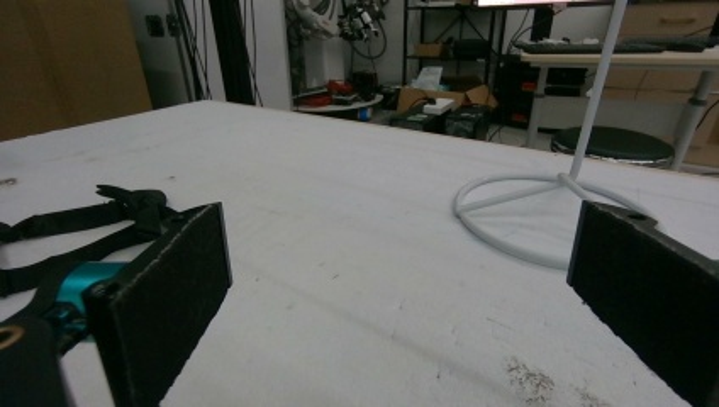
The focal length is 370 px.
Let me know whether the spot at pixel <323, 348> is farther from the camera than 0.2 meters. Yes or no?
no
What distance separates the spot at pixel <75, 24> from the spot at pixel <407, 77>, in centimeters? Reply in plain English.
The spot at pixel <75, 24> and the spot at pixel <407, 77> sit about 243 centimeters from each other.
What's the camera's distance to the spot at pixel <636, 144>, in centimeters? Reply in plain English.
The spot at pixel <636, 144> lies at roughly 103 centimeters from the camera.
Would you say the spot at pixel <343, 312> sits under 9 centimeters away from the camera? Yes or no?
no
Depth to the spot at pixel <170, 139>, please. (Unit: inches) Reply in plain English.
The distance between the lens and the spot at pixel <170, 139> is 18 inches.
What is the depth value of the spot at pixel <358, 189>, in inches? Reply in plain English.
From the lens, the spot at pixel <358, 189> is about 12 inches away.
